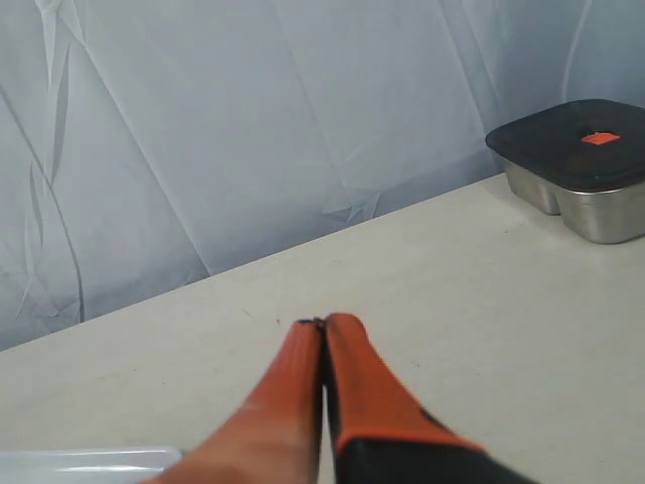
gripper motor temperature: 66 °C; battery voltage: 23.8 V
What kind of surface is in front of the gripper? It is a plain, pale, flat tabletop.
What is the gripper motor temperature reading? 66 °C
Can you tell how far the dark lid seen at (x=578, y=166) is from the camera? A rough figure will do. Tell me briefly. Roughly 49 cm.
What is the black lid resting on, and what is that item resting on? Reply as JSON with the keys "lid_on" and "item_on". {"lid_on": "metal container", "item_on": "table"}
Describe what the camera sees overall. A pale tabletop stands in front of a wrinkled whitish sheet hung as a backdrop. A metal container with a black lid is at the right, and part of a white tray-like object shows at the lower left. The gripper's orange and black fingers reach in from the bottom.
